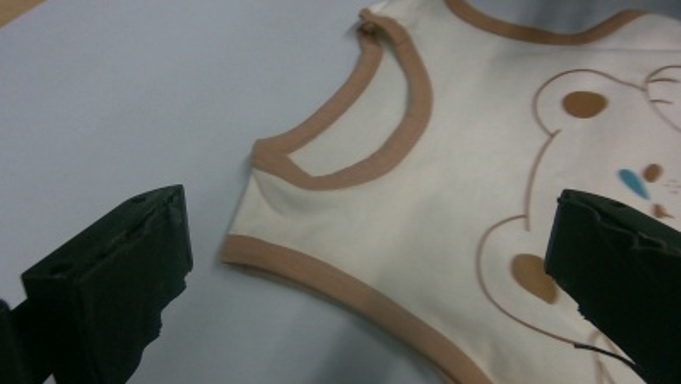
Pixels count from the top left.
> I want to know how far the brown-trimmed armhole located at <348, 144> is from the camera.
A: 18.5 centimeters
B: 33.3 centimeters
A
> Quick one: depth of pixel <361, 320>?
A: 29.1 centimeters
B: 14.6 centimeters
B
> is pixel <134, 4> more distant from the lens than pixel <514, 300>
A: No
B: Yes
B
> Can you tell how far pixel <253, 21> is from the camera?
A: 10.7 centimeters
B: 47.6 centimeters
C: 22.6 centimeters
C
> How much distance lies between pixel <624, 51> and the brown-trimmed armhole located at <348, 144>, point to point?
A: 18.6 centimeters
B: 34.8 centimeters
A
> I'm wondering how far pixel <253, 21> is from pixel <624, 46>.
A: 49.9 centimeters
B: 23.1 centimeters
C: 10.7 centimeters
B
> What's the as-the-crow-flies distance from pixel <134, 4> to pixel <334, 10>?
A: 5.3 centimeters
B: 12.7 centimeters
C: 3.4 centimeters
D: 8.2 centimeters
B
